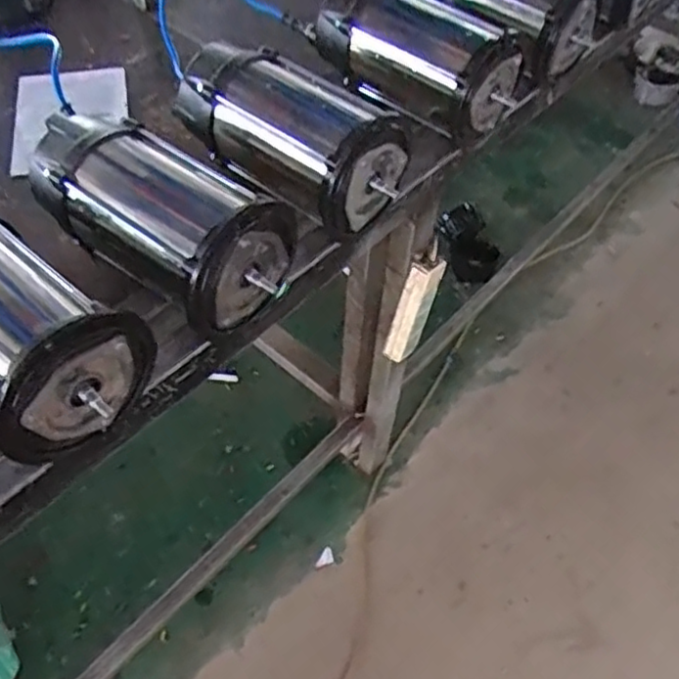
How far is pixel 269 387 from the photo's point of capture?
60.92 inches

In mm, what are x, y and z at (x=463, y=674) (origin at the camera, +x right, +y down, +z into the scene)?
(225, 610, 1233)

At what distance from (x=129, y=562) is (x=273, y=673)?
0.358m

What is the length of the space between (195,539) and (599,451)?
93.6 cm

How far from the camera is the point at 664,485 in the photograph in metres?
1.541

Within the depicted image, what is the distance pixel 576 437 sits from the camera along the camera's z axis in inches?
62.92

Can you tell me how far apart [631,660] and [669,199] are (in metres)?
1.427

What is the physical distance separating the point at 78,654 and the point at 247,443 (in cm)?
51.1

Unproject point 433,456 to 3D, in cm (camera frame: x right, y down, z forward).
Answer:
(20.9, 25.9, 149.8)

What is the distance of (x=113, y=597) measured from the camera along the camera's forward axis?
129.5cm

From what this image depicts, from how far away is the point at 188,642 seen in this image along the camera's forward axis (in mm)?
1218

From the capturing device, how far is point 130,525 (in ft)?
4.477

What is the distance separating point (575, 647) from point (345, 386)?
649 mm

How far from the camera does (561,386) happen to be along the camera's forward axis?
1687 mm

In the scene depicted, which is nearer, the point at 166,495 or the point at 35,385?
the point at 35,385

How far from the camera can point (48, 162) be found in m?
0.631

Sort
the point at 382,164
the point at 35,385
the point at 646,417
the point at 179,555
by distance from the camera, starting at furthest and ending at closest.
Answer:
1. the point at 646,417
2. the point at 179,555
3. the point at 382,164
4. the point at 35,385

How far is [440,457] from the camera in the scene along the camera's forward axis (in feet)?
4.914

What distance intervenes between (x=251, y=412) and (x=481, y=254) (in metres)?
0.731

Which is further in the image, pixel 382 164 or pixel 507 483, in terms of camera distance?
pixel 507 483

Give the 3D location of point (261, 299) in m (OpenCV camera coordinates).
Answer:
(-0.077, -0.039, 0.673)

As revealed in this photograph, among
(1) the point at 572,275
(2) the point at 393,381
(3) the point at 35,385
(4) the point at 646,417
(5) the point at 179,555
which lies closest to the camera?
(3) the point at 35,385

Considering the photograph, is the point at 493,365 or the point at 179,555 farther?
the point at 493,365
